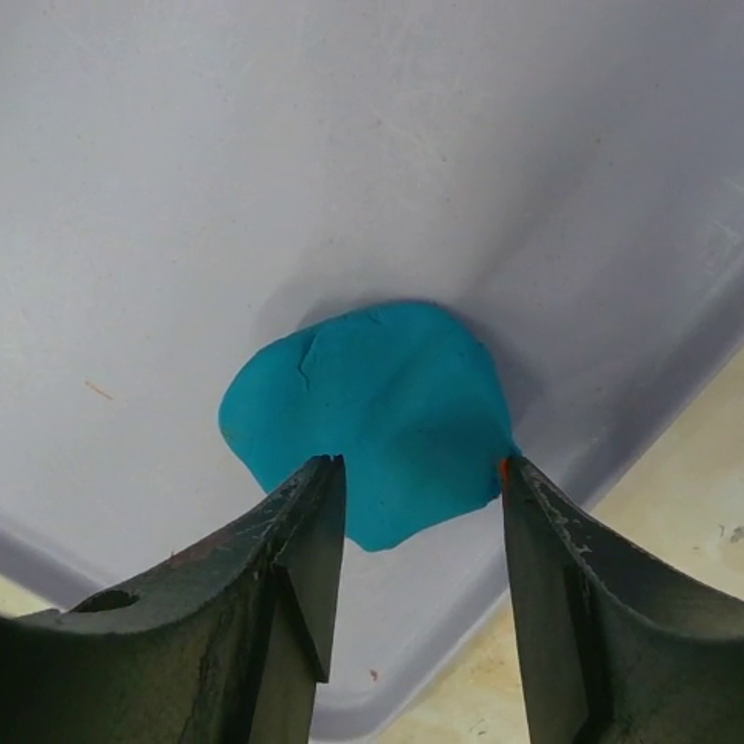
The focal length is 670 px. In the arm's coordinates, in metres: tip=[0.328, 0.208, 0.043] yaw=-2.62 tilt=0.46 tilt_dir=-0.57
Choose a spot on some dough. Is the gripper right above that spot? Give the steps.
Dough: at (371, 388)
Where the gripper would land: (427, 450)
Offset right in the image ≈ -0.013 m
Offset up in the image ≈ 0.013 m
Image right, in the arm's axes = (cos(yaw), sin(yaw)) = (cos(-2.62), sin(-2.62)) = (-0.867, -0.498)
Image up, in the arm's axes = (-sin(yaw), cos(yaw)) = (0.498, -0.867)
Move = offset right × image right + offset up × image up = -0.013 × (-0.867, -0.498) + 0.013 × (0.498, -0.867) = (0.018, -0.005) m
Target = tip + move = (0.328, 0.208) + (0.018, -0.005) = (0.346, 0.203) m
Length of the move = √(0.018² + (-0.005)²) = 0.019 m
Lined up (within 0.02 m)? 0.019 < 0.02, so yes
